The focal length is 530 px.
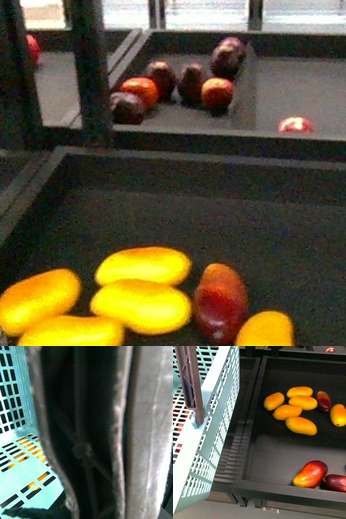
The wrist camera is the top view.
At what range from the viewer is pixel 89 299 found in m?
0.689

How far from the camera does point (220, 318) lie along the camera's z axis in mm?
598

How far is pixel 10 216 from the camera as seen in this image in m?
0.763

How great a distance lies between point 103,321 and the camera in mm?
598

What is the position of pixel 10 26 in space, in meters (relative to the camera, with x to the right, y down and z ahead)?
(-0.258, -0.231, 0.868)

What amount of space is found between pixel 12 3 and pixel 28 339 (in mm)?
543

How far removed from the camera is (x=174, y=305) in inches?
24.35

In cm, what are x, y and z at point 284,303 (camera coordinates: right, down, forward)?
(14.5, 16.9, 67.0)

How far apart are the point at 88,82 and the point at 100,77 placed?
2.3 centimetres

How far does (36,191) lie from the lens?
0.827 metres

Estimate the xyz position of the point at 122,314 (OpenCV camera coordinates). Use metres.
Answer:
(-0.060, 0.170, 0.620)

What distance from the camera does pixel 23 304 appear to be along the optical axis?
624mm

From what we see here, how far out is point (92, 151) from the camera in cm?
92.9

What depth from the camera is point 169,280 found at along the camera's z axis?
68.5 cm
